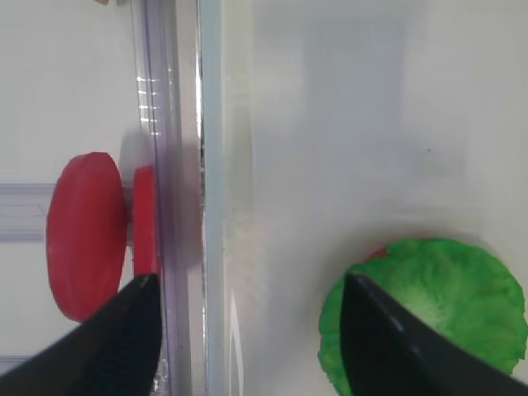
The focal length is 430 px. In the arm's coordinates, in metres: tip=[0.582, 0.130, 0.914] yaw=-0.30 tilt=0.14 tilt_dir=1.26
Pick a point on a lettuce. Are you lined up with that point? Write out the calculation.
Lettuce: at (431, 307)
Spot straight below the gripper: (246, 189)
Gap right in the image ≈ 0.104 m
Gap up in the image ≈ -0.064 m
Image right, in the arm's axes = (cos(yaw), sin(yaw)) = (cos(-0.30), sin(-0.30)) = (0.955, -0.296)
Image up, in the arm's axes = (-sin(yaw), cos(yaw)) = (0.296, 0.955)
Move = gap right × image right + gap up × image up = 0.104 × (0.955, -0.296) + (-0.064) × (0.296, 0.955) = (0.080, -0.092) m
New position = tip + move = (0.582, 0.130) + (0.080, -0.092) = (0.662, 0.038) m
Length of the move = √(0.080² + (-0.092)²) = 0.122 m
Lined up (within 0.02 m)? 0.122 ≥ 0.02, so no
